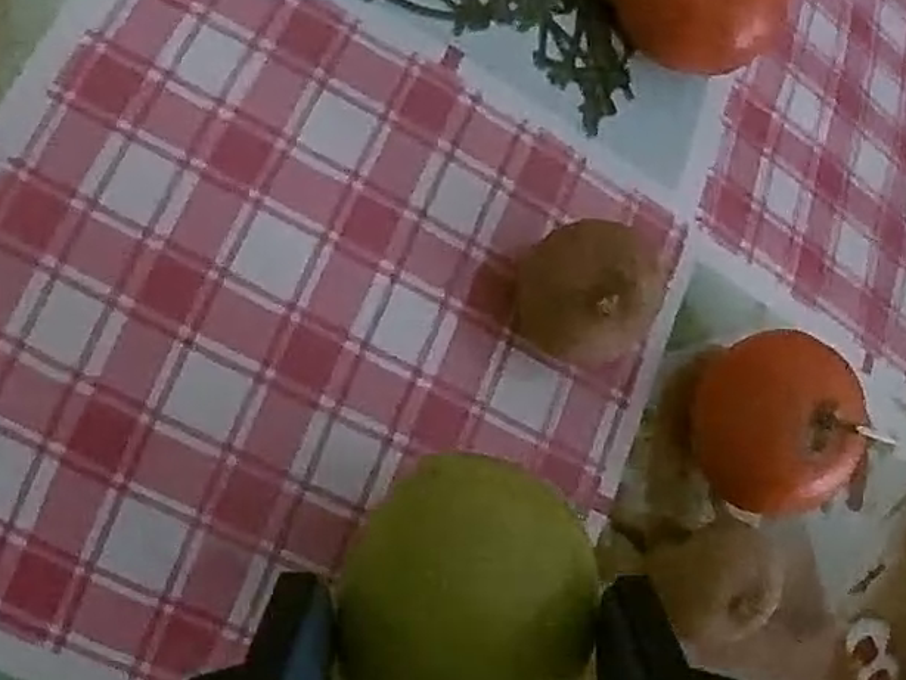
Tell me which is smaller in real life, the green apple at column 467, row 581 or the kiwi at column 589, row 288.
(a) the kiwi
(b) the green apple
a
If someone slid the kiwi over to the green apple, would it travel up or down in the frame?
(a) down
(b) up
a
